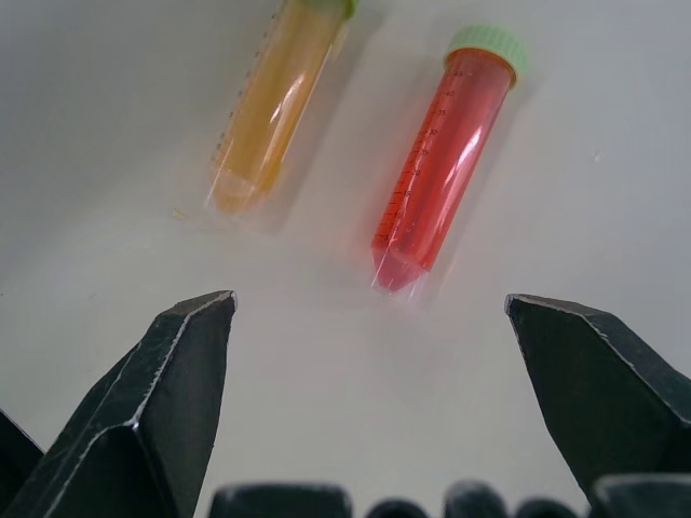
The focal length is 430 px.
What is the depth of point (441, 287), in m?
0.200
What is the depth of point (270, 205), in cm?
20.7
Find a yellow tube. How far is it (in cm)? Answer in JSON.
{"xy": [275, 101], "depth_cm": 18.3}
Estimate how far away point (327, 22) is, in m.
0.184
